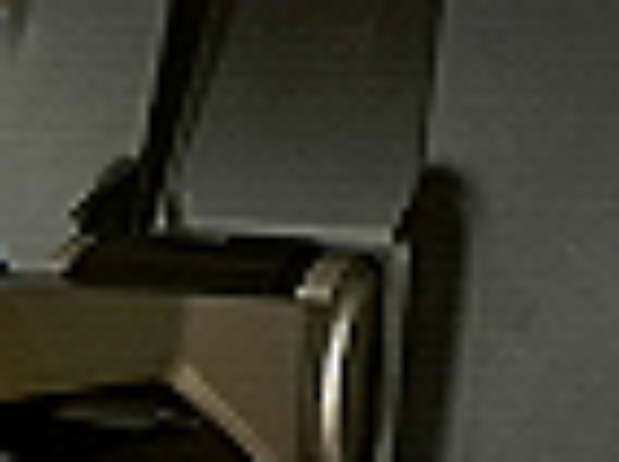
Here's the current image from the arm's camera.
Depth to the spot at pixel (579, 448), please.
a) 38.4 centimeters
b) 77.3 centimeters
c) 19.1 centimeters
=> a)
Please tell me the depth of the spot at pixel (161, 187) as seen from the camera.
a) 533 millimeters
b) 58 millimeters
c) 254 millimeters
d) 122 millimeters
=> a)
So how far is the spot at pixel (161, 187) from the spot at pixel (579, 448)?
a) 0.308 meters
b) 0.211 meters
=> a)
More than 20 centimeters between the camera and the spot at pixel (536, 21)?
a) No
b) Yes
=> b)
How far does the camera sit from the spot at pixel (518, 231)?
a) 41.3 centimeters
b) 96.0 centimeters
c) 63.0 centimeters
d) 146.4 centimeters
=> a)
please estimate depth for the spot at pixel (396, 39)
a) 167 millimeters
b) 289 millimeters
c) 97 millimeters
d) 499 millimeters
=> d)
